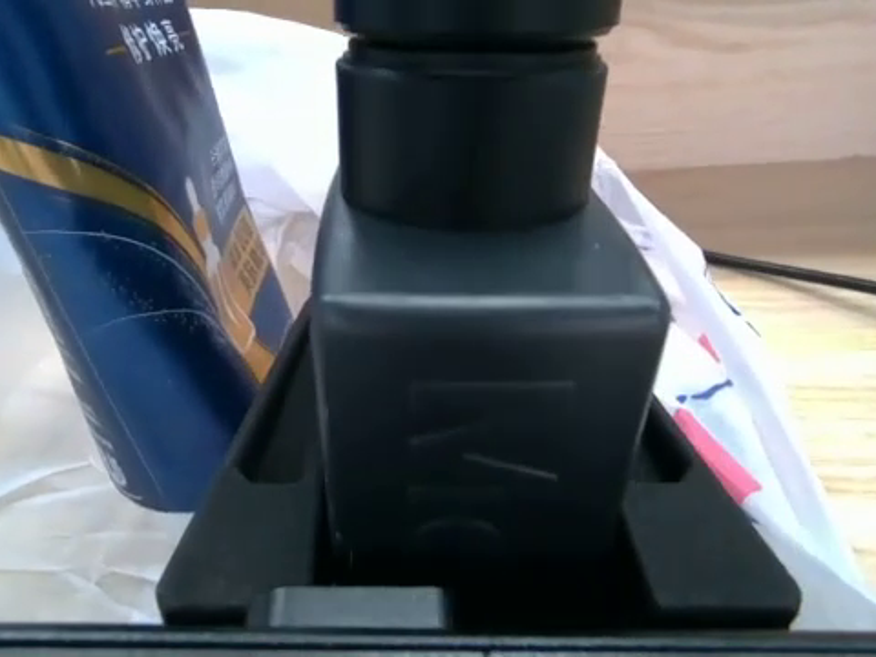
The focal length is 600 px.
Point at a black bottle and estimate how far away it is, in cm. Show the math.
Location: (493, 309)
Edges: (312, 292), (661, 292)
Apparent size = 661 - 312 = 349 px
True size ≈ 3.3 cm
Distance from the camera = focal length · true size / apparent size = 600 · 3.3 / 349 = 5.7 cm
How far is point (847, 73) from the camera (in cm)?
34.2
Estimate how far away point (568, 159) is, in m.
0.063
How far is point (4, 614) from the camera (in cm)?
15.8
